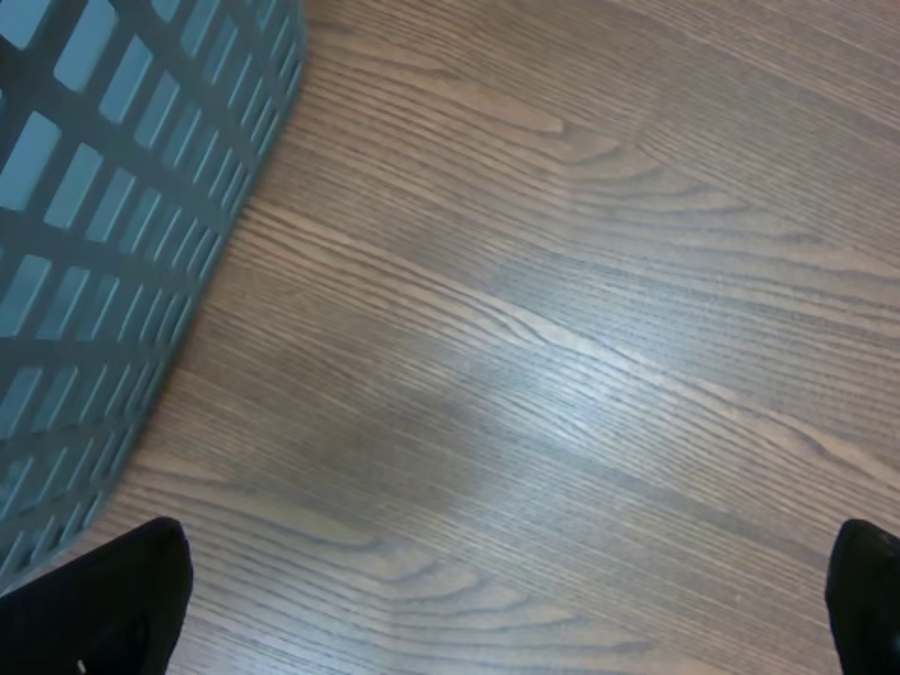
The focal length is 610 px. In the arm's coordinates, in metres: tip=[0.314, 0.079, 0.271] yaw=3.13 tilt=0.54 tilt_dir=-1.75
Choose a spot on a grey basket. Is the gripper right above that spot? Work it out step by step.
Grey basket: at (94, 111)
Going straight down, the gripper lands at: (450, 429)
Error right in the picture: about -0.113 m
Error up in the picture: about 0.107 m
Picture right, in the arm's axes = (cos(yaw), sin(yaw)) = (cos(3.13), sin(3.13)) = (-1.000, 0.012)
Picture up, in the arm's axes = (-sin(yaw), cos(yaw)) = (-0.012, -1.000)
Move = error right * picture right + error up * picture up = -0.113 * (-1.000, 0.012) + 0.107 * (-0.012, -1.000) = (0.112, -0.108) m
Target = tip + move = (0.314, 0.079) + (0.112, -0.108) = (0.426, -0.029) m
Length of the move = sqrt(0.112^2 + (-0.108)^2) = 0.156 m
Lined up (within 0.02 m)? 0.156 >= 0.02, so no
